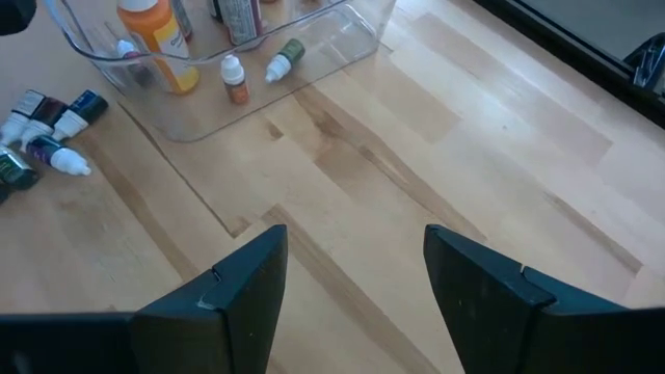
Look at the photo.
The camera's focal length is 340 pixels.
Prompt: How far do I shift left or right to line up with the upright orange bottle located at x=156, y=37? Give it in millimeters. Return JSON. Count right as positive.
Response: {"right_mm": -139}

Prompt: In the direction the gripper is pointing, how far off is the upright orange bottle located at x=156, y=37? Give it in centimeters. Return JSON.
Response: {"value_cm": 17.1}

